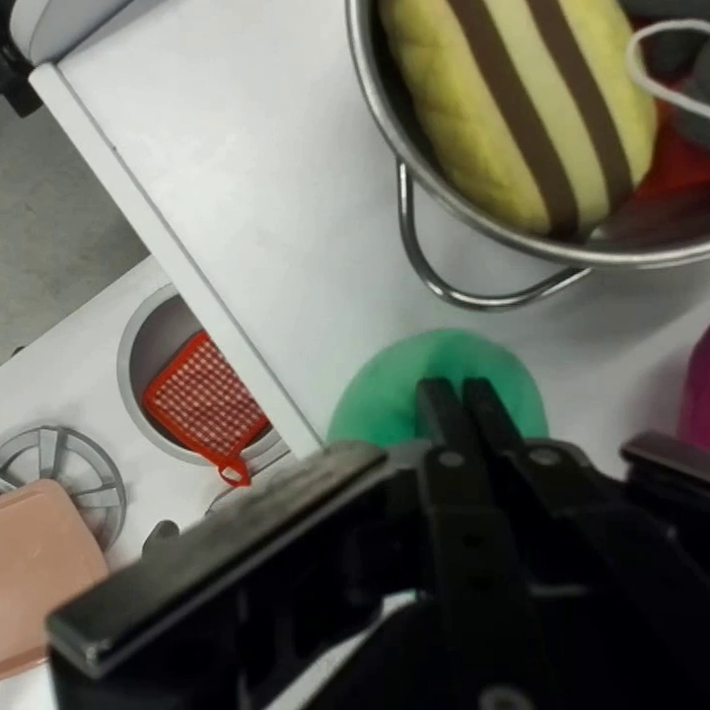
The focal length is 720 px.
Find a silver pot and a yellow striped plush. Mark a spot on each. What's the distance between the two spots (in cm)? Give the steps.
Silver pot: at (658, 235), depth ≈ 16.8 cm
Yellow striped plush: at (535, 111), depth ≈ 16.0 cm
Offset in the image plane ≈ 4.0 cm
Depth offset = 16.8 - 16.0 = 0.8 cm
Distance = √(offset in the image plane² + depth offset²) = √(4.0² + 0.8²) = 4.1 cm
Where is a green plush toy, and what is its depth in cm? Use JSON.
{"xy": [457, 356], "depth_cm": 18.0}
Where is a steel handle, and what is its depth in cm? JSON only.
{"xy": [544, 289], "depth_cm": 19.7}
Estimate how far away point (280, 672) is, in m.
0.103
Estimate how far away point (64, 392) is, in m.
0.633
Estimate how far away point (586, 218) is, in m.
0.165
